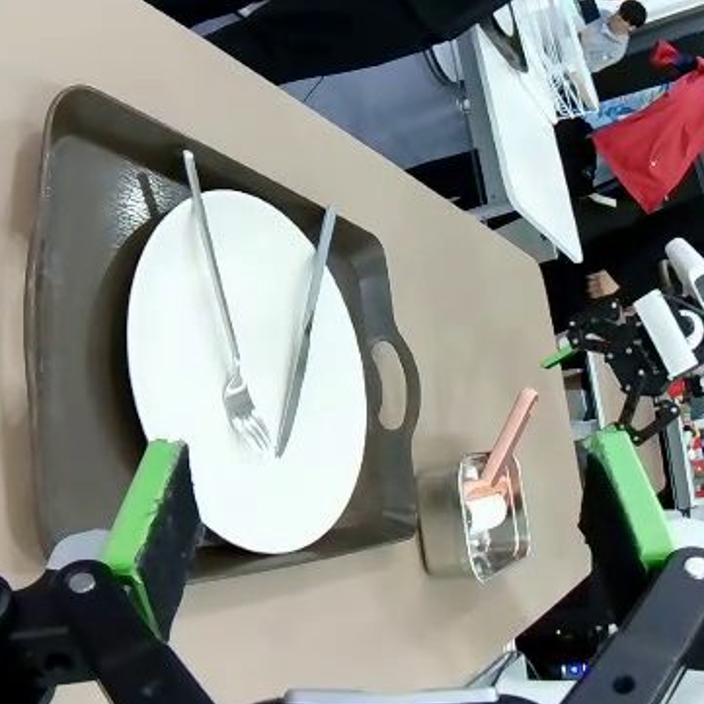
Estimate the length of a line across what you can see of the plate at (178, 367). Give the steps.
True size ≈ 24.3 cm
Opposite edges: (198, 204), (296, 548)
Size in pixels = √((296 - 198)² + (548 - 204)²) = 358 px
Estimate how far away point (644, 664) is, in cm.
7.8
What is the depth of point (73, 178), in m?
0.399
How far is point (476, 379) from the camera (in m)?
0.888
